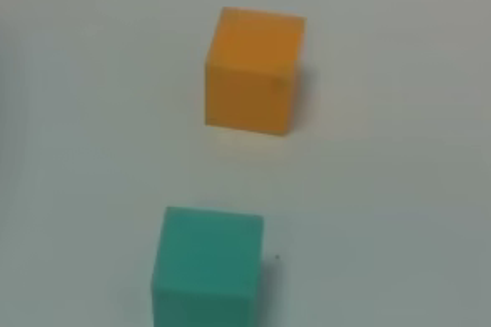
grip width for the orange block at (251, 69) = 4.1cm
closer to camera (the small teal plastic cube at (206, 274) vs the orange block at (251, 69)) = the small teal plastic cube
